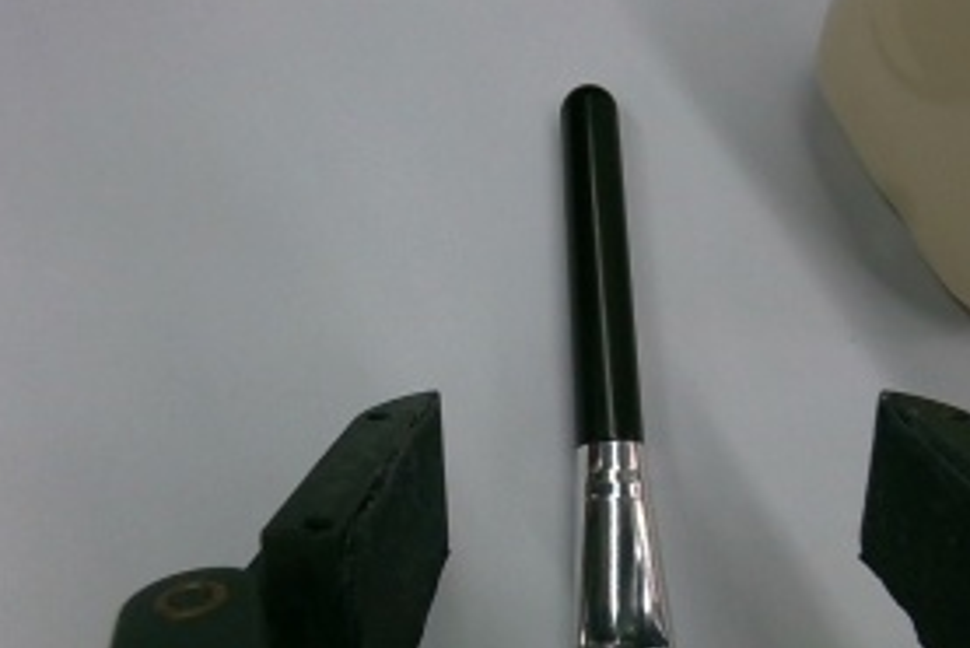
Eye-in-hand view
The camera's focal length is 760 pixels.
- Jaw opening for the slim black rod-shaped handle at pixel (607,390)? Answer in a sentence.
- The slim black rod-shaped handle at pixel (607,390) is approximately 1.1 cm in width.
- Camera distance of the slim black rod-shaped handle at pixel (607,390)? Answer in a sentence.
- Relative to the camera, the slim black rod-shaped handle at pixel (607,390) sits at a depth of 13.5 cm.
